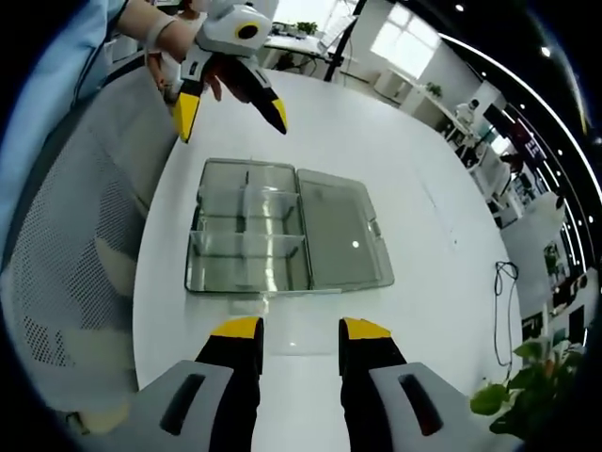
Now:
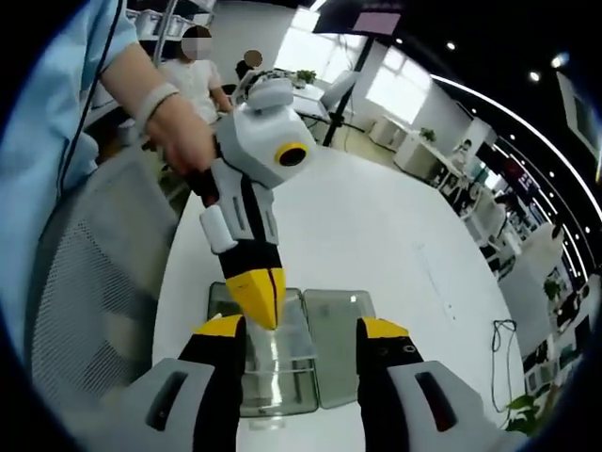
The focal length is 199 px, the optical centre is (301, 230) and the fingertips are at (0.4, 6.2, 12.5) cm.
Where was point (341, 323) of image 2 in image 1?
[337, 211]
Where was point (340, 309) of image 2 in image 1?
[336, 196]
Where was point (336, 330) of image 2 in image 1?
[331, 216]
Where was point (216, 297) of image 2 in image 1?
[210, 175]
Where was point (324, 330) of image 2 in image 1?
[319, 213]
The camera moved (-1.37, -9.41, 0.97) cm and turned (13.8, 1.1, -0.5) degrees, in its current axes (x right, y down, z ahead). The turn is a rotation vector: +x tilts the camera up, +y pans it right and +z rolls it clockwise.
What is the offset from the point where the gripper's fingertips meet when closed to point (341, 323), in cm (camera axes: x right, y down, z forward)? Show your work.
Match in image 1: (337, 211)
Lens distortion: too large to triangulate
Estimated depth: about 25.3 cm
Right of the camera: about 5.6 cm
Down from the camera: about 13.0 cm
Offset = (right, down, depth) - fingertips = (5.6, 13.0, 25.3) - (0.4, 6.2, 12.5) = (5.2, 6.8, 12.8) cm
Is that point where the fingertips would close? no
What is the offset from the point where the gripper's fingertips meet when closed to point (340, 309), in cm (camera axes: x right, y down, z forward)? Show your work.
Match in image 1: (336, 196)
Lens distortion: too large to triangulate
Estimated depth: about 26.8 cm
Right of the camera: about 5.7 cm
Down from the camera: about 11.4 cm
Offset = (right, down, depth) - fingertips = (5.7, 11.4, 26.8) - (0.4, 6.2, 12.5) = (5.3, 5.2, 14.3) cm
Is that point where the fingertips would close? no
